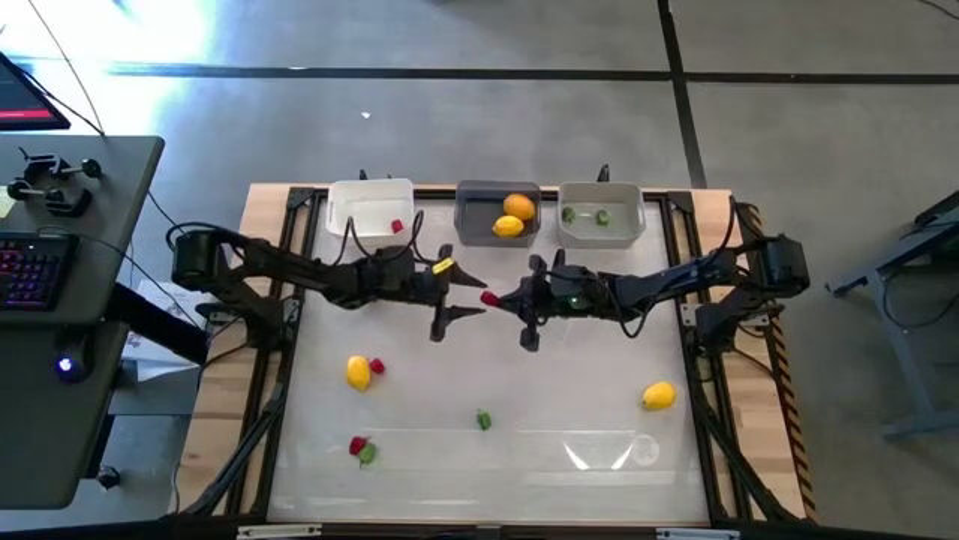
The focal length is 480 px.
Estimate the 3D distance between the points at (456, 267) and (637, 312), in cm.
33.5
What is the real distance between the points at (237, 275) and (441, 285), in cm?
31.6
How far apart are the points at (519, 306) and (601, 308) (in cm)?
15.7
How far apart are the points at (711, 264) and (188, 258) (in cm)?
75.8
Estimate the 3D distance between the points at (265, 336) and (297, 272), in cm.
23.9
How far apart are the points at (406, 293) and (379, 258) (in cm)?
10.0
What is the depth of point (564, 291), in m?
0.790
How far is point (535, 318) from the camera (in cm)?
90.0
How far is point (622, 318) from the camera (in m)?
0.824
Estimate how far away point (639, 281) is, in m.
0.807
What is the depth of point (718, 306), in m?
0.881
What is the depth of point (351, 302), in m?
0.839
